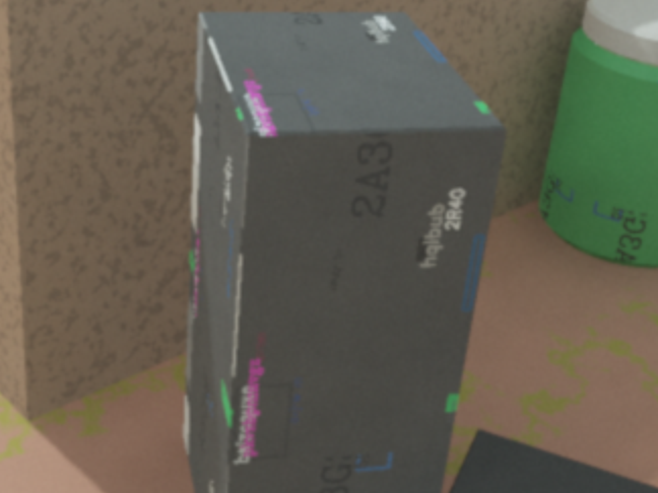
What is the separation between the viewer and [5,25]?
34.7 cm

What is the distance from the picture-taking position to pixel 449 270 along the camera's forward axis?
11.99 inches

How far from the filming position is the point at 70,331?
42.2 centimetres

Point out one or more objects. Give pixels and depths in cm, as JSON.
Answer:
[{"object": "jar", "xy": [650, 124], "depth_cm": 52.5}, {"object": "box", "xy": [327, 301], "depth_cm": 30.1}]

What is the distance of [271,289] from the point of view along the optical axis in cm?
29.4

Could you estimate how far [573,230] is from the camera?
1.869 ft

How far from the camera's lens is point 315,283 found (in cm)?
29.7

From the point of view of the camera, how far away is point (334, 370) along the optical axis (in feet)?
1.028

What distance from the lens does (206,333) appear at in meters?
0.355
